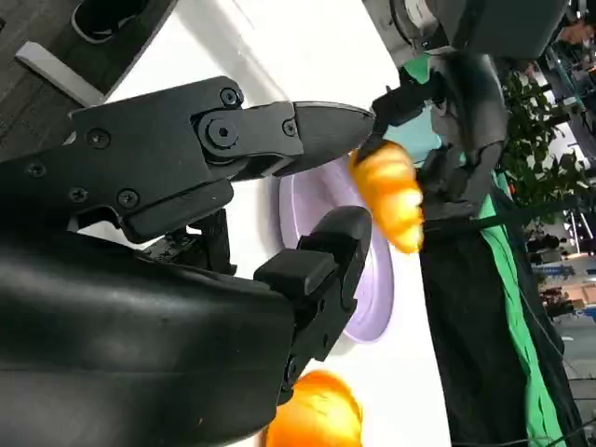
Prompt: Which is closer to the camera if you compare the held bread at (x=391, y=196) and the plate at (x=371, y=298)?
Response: the held bread

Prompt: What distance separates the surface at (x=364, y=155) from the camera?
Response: 10.6 inches

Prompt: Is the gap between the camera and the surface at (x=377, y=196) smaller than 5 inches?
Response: no

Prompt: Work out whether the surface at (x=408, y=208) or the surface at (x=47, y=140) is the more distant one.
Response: the surface at (x=47, y=140)

